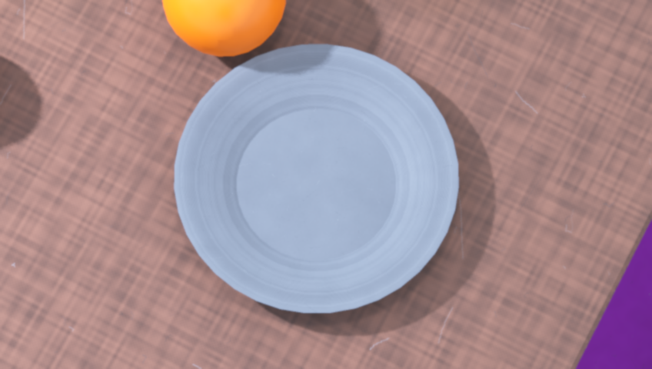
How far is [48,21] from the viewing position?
155.1 centimetres

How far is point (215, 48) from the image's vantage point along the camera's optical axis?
150.3cm

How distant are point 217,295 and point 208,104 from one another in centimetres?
11.9

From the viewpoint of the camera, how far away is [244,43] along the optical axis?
1.502m

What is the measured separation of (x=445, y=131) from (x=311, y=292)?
0.131 m

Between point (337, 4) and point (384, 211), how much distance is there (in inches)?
5.58

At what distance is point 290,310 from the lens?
1471 millimetres

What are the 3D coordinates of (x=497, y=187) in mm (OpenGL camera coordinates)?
(106, -2, -1517)

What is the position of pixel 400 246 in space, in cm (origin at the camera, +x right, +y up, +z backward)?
(4.6, -3.8, -149.1)

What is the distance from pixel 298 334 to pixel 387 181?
0.366 ft

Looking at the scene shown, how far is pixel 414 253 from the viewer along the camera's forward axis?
4.875 feet

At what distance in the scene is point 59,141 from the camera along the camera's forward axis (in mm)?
1525

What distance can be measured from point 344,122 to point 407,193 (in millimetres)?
61

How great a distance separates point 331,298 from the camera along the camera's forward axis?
1.476m

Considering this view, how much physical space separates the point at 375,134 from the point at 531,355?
169 mm

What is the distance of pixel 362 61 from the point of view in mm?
1524

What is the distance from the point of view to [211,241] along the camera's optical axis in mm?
1489

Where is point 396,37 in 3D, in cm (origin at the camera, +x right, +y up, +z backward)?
(4.4, 9.3, -154.8)
